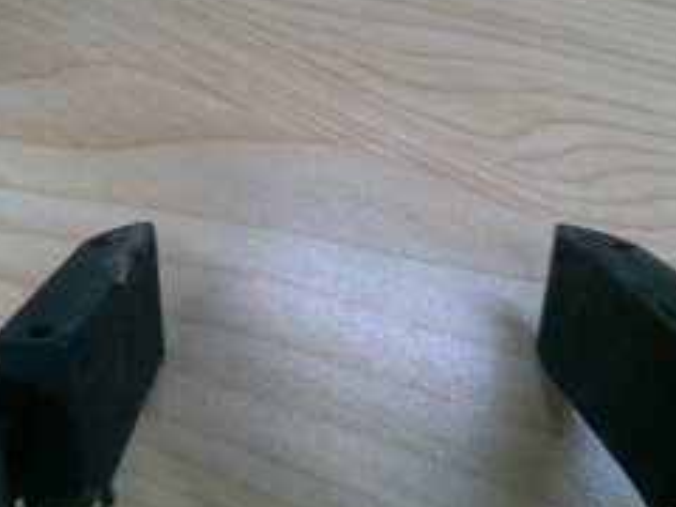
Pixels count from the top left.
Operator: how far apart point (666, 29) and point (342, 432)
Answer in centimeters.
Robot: 12 centimeters
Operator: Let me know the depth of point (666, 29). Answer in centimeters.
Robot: 15 centimeters
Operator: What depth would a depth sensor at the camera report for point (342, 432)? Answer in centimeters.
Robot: 10 centimeters
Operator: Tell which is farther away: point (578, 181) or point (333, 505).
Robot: point (578, 181)
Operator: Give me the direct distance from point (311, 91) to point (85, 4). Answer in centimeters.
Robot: 6 centimeters
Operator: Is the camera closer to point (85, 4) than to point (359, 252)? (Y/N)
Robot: N
